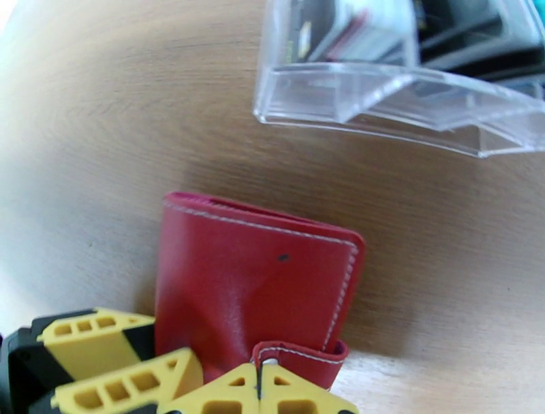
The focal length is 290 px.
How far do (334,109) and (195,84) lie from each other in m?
0.063

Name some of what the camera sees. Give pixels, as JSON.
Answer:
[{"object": "clear plastic slotted stand", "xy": [395, 95]}]

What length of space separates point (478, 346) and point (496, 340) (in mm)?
11

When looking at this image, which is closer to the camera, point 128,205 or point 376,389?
point 376,389

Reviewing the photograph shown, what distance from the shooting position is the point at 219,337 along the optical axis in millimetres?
99

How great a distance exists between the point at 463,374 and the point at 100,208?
0.205 metres

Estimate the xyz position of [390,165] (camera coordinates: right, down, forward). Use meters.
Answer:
(0.045, -0.022, 0.098)

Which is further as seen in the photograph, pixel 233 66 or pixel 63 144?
pixel 63 144

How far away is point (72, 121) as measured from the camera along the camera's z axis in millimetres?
138

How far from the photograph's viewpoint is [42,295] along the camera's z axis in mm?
170

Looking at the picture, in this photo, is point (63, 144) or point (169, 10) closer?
point (169, 10)

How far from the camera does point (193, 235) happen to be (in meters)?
0.098

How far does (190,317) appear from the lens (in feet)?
0.337

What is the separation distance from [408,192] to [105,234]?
14.8cm

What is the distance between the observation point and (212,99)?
0.113m

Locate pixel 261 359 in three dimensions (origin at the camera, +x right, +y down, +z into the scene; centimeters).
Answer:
(-0.3, 4.7, 9.3)

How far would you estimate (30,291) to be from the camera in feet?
0.578

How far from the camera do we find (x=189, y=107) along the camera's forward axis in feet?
0.382
